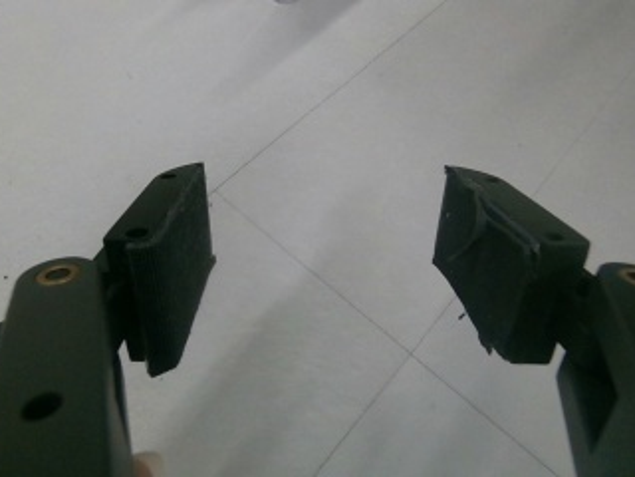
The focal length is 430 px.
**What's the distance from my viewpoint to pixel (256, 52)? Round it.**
I'd estimate 0.20 meters.

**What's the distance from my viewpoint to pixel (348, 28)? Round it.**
I'd estimate 0.21 meters.

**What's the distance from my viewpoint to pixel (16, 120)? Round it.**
I'd estimate 0.18 meters.

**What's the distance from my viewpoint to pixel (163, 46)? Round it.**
I'd estimate 0.20 meters.

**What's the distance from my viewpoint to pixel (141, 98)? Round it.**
I'd estimate 0.19 meters.

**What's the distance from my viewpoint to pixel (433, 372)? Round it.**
I'd estimate 0.14 meters.

